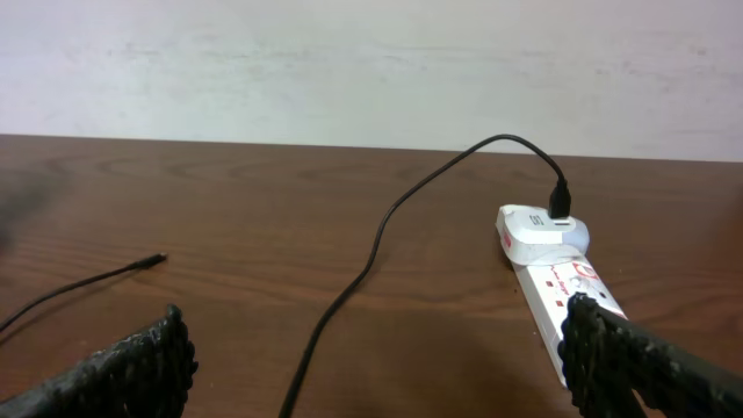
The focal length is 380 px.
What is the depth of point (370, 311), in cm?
32.3
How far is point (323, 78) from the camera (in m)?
0.571
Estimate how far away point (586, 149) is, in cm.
60.2
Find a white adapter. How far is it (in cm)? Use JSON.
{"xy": [542, 242], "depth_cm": 32.3}
